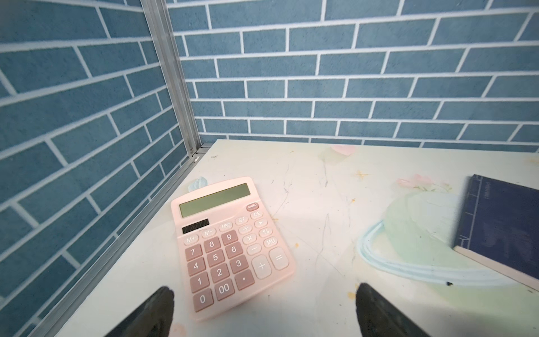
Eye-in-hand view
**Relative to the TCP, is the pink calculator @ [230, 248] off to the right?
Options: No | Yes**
No

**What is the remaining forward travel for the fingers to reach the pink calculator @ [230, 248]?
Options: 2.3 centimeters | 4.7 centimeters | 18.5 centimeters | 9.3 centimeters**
9.3 centimeters

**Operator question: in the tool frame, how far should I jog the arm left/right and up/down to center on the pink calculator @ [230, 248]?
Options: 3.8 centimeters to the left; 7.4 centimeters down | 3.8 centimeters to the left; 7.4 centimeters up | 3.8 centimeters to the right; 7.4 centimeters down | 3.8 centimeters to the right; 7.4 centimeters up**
3.8 centimeters to the left; 7.4 centimeters down

